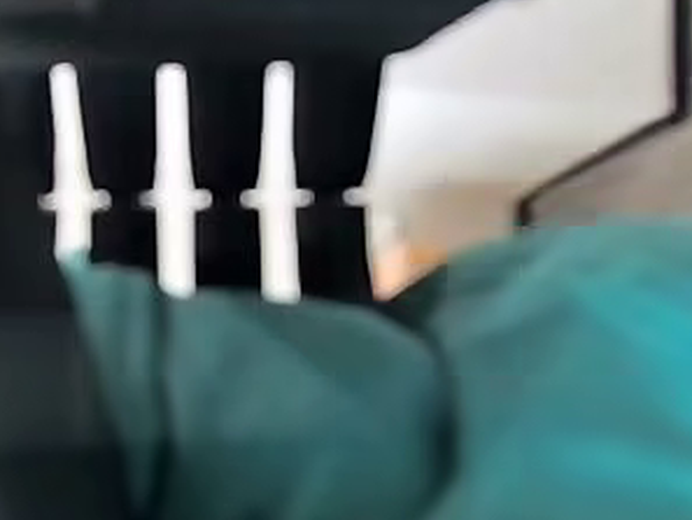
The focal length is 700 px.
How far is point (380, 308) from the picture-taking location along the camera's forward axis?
0.369 ft

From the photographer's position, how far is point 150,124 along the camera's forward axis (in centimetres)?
12.2

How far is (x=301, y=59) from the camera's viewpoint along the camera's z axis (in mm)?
91

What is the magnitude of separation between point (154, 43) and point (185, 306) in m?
0.03

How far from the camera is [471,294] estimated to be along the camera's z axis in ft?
0.35

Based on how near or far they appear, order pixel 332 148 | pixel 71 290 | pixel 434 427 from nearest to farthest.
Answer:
pixel 71 290
pixel 434 427
pixel 332 148

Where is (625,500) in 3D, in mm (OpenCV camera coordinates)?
(35, 30, 100)

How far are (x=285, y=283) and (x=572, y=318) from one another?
0.05 m

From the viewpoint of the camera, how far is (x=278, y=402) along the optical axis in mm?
89

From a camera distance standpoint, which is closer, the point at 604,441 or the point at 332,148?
the point at 604,441

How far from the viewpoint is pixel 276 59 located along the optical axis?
0.297 ft

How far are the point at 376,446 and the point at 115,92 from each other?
7.4 centimetres

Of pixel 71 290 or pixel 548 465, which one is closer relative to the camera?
pixel 71 290

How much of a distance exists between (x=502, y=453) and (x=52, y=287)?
6.1cm

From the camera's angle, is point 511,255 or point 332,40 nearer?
point 332,40

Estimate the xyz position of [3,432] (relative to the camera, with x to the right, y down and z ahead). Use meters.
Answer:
(-0.034, 0.017, 0.067)

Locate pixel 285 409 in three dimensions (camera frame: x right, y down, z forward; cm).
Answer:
(-0.8, 1.9, 8.9)

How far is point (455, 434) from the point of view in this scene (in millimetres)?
98

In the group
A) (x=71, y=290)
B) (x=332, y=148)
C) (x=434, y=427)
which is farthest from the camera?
(x=332, y=148)

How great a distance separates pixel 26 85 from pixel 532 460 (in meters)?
0.09

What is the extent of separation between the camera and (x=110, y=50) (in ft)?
0.26

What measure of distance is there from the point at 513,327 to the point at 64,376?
0.06m

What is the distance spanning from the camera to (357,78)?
112 mm
